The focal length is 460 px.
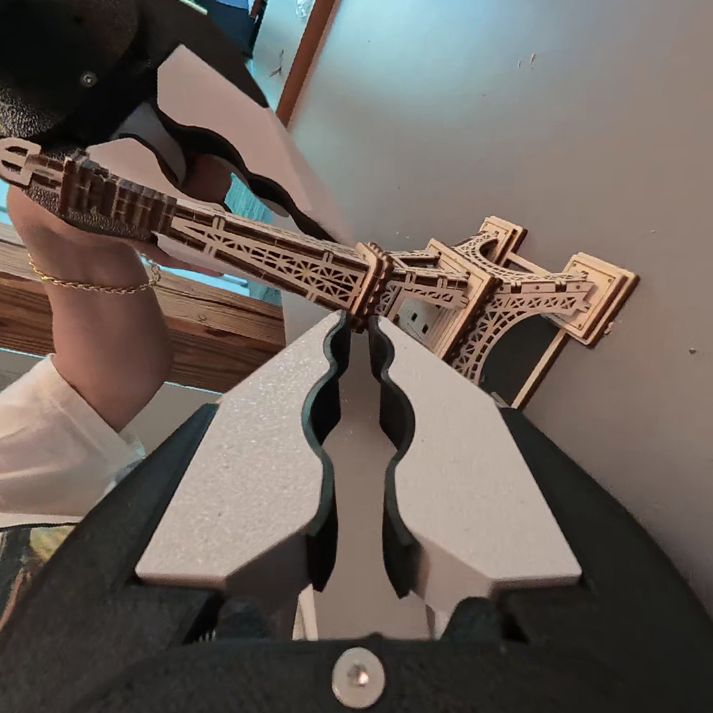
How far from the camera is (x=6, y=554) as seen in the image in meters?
0.349

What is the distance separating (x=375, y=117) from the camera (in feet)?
1.265

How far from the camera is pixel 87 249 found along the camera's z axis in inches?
10.59

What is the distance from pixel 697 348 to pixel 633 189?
60 mm

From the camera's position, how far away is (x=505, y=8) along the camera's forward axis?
0.809ft

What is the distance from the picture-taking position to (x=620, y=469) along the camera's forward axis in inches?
5.12

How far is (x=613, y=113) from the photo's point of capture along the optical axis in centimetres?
16.5

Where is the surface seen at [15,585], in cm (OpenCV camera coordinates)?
(-25.3, 17.0, 33.8)

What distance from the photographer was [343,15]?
1.934 feet

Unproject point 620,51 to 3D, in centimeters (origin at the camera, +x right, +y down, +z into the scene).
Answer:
(9.7, -11.3, 16.9)

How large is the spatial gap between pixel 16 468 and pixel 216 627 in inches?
16.02

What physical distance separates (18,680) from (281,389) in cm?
6.0

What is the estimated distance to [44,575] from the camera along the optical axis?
0.063 meters

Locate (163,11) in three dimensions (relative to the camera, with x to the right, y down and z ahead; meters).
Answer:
(-0.073, -0.130, 0.173)

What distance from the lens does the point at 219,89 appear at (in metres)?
0.169

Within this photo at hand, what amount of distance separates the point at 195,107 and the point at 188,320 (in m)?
0.800
